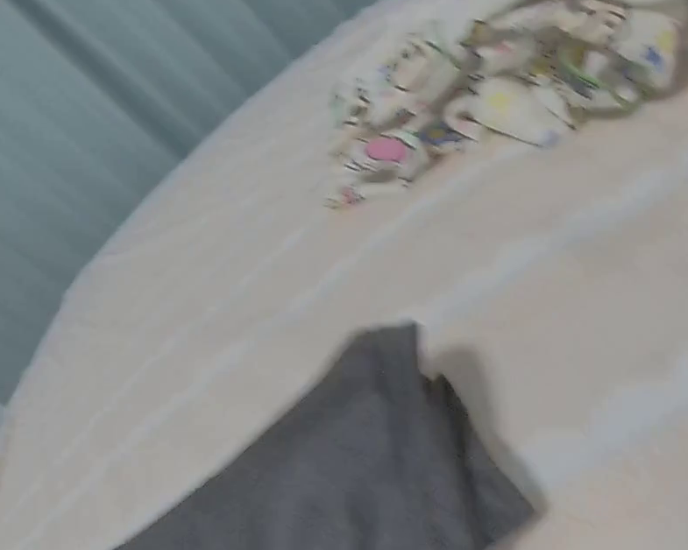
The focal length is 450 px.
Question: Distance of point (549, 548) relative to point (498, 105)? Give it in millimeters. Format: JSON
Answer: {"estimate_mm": 215}

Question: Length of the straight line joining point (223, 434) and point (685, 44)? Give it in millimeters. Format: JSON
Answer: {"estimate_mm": 304}

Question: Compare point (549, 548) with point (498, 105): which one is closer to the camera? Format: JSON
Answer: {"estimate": "point (549, 548)"}

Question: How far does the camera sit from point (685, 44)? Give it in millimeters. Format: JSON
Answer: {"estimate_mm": 181}

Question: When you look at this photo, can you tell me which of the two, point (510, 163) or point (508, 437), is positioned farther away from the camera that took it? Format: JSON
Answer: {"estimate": "point (510, 163)"}

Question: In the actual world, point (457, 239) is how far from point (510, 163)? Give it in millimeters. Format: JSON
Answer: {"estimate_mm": 54}

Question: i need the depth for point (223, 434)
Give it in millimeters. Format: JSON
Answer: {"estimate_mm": 232}

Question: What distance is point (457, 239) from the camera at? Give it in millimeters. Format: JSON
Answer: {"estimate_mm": 206}

